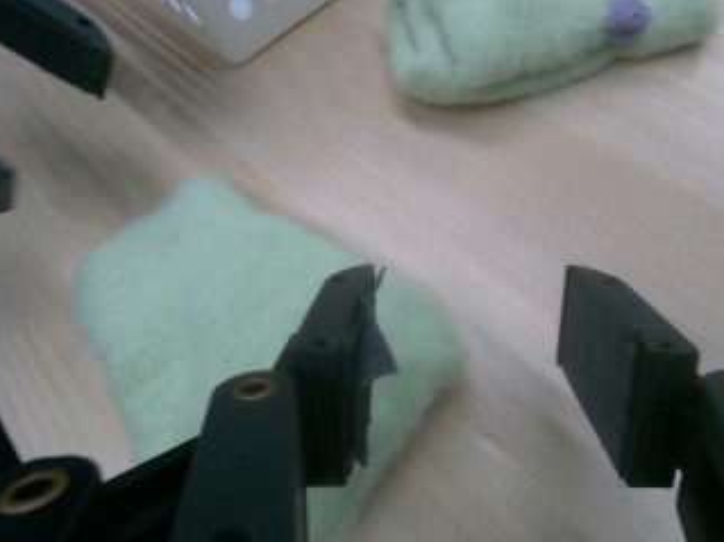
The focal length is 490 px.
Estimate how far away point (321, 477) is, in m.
0.071
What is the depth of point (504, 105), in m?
0.176
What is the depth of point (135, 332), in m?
0.146
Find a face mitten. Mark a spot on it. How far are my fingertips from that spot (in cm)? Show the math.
Where the fingertips would meet: pixel (462, 307), depth ≈ 11.2 cm
Face mitten: pixel (482, 48), depth ≈ 15.7 cm
Forward = object depth − fingertip depth = 15.7 − 11.2 = 4.5 cm
Right of the fingertips ≈ 1.0 cm
Down from the fingertips ≈ -8.0 cm
Distance = √(forward² + right² + down²) = √(4.5² + 1.0² + (-8.0)²) = 9.2 cm
